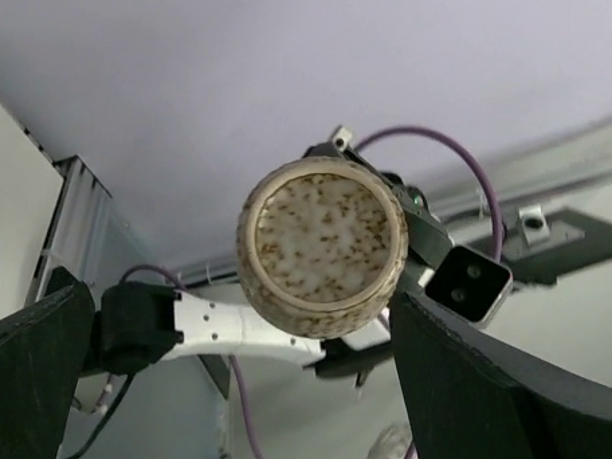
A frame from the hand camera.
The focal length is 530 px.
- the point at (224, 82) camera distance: 678 mm
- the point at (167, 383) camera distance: 828 mm
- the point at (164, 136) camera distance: 727 mm
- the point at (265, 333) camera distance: 585 mm
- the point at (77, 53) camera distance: 617 mm
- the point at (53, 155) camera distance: 722 mm
